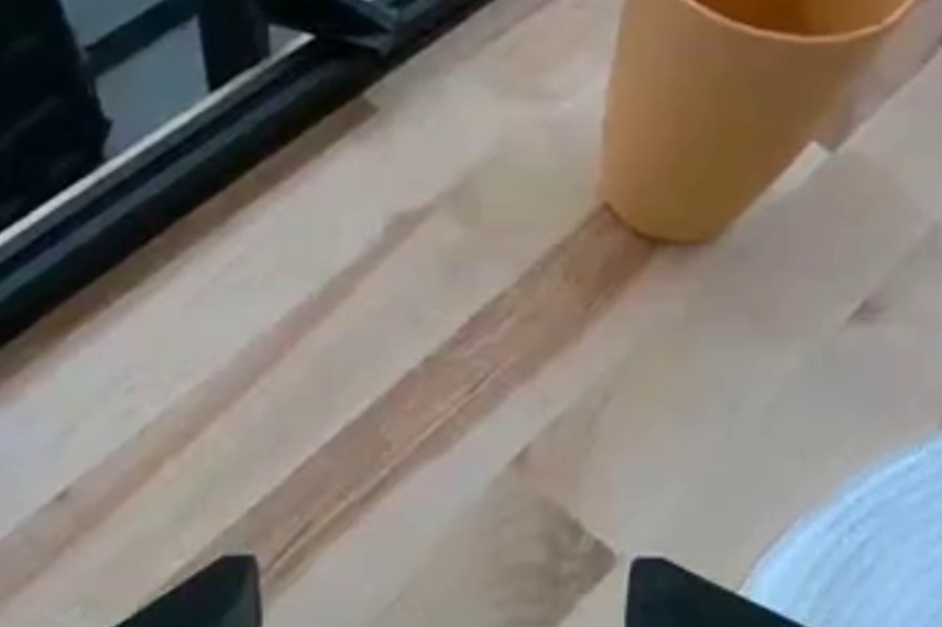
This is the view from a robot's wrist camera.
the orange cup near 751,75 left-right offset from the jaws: 106 millimetres to the right
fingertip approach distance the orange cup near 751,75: 190 millimetres
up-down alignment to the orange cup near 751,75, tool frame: 68 millimetres up
